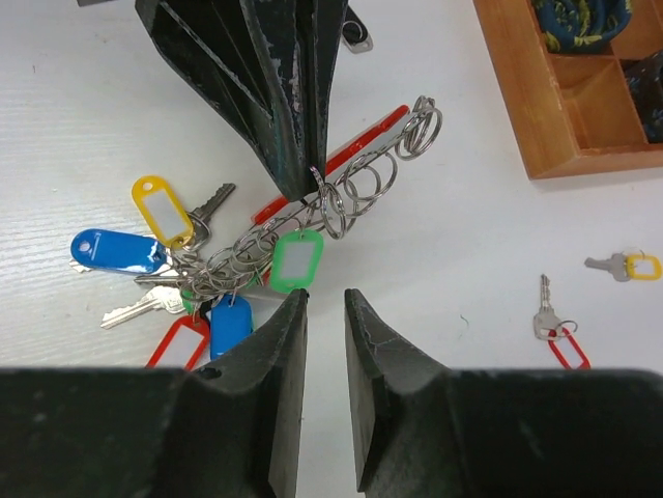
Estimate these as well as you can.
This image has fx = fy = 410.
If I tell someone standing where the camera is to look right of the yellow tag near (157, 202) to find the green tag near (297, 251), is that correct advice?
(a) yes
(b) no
a
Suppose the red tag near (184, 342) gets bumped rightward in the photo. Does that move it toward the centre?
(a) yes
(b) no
a
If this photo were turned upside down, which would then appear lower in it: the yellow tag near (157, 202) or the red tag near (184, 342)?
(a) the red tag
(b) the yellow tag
b
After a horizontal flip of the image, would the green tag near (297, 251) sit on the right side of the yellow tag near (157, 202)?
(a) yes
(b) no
b
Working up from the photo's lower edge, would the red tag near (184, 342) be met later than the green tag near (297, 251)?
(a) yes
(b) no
b
